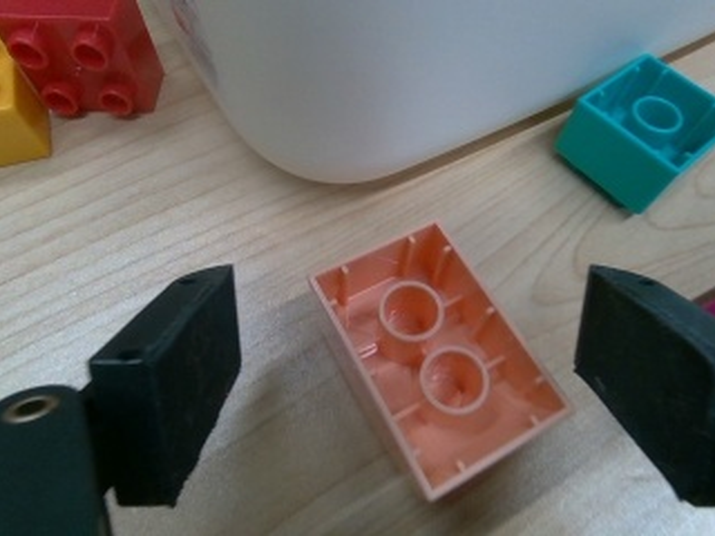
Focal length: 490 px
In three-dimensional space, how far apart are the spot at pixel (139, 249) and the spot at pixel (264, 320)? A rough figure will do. 4 centimetres
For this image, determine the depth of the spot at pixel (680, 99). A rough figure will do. 13 centimetres
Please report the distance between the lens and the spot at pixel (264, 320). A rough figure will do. 12 centimetres
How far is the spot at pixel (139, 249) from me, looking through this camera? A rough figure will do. 13 centimetres
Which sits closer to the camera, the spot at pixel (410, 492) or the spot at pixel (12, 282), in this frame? The spot at pixel (410, 492)
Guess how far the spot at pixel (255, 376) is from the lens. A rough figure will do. 11 centimetres
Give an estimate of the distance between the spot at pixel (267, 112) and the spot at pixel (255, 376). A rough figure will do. 6 centimetres
